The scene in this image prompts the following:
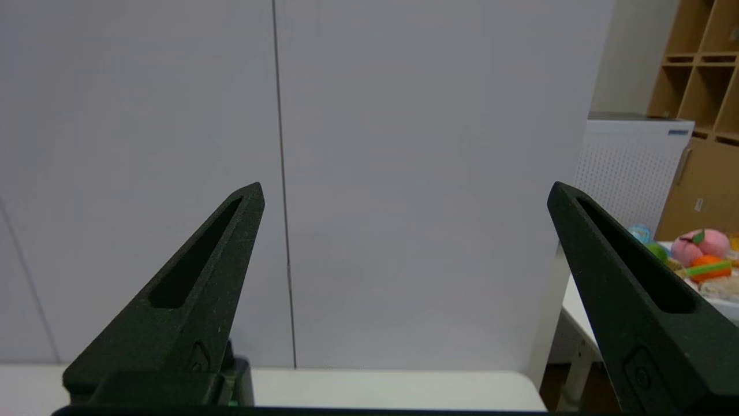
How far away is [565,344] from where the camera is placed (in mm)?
1286

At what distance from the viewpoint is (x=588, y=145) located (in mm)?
1244

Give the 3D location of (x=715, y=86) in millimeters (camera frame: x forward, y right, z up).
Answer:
(1919, 1772, 641)

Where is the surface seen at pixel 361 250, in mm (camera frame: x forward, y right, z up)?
(541, -16, -58)

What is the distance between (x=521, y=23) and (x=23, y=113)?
62.8 centimetres

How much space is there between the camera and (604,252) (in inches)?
3.49

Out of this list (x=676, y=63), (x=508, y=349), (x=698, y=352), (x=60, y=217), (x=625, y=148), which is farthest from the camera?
(x=676, y=63)

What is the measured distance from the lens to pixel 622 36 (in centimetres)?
207.5

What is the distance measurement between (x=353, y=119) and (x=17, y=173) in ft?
1.515

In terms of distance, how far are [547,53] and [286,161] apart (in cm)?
35.2

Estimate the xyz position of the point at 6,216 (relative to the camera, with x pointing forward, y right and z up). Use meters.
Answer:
(0.528, -0.521, -0.009)

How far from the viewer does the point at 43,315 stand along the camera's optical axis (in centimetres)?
58.9

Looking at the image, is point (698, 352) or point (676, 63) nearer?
point (698, 352)

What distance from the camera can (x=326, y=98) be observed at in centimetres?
46.8

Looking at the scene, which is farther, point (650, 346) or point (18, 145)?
point (18, 145)

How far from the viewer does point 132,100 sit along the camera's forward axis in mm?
468

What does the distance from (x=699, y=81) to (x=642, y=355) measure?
258.2cm

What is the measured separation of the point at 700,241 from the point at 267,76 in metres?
1.140

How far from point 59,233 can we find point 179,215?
183mm

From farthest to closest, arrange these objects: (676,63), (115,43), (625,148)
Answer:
(676,63) → (625,148) → (115,43)

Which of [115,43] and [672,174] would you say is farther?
[672,174]

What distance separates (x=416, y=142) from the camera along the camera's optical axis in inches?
19.26

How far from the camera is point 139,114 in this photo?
474 millimetres
